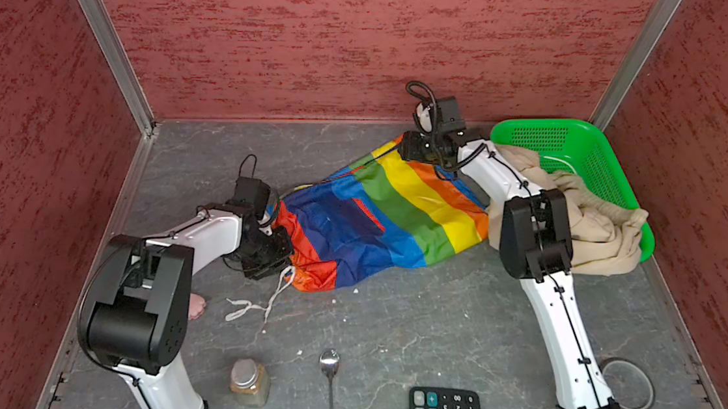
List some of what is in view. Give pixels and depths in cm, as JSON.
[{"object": "metal spoon", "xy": [331, 360], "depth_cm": 84.2}, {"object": "green plastic basket", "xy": [577, 147], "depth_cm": 109.7}, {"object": "small amber glass jar", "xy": [250, 382], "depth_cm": 72.4}]
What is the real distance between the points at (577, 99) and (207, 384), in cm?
108.5
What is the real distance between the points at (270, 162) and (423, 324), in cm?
53.0
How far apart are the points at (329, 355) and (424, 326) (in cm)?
18.9
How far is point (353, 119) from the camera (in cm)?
128.6
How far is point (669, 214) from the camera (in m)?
1.009
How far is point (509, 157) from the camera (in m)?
0.947
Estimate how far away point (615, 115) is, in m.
1.218
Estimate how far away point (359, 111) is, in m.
1.250
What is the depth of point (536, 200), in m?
0.725
